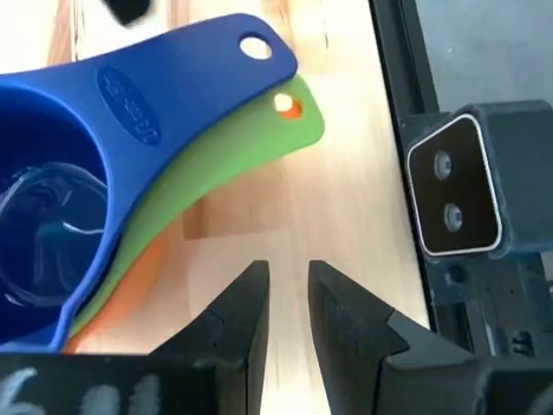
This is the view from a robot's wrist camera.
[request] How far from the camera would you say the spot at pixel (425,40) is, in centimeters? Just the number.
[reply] 18.0
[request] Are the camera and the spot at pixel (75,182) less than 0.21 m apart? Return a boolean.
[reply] True
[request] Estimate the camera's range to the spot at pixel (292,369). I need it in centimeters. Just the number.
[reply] 14.9
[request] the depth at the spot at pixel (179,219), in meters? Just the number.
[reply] 0.157
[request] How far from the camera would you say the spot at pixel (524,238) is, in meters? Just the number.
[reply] 0.109
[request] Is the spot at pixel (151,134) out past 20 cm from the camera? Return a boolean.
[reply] False
